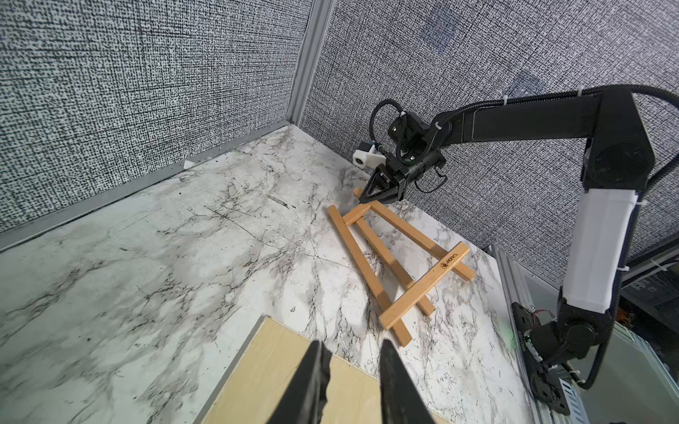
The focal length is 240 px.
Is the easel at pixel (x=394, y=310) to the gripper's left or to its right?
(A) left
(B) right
B
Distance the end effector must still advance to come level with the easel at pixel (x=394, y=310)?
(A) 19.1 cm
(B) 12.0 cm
A
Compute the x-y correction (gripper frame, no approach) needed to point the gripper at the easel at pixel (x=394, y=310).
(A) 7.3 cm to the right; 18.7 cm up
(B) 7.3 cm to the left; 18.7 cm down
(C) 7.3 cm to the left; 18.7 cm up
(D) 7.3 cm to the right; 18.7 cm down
D
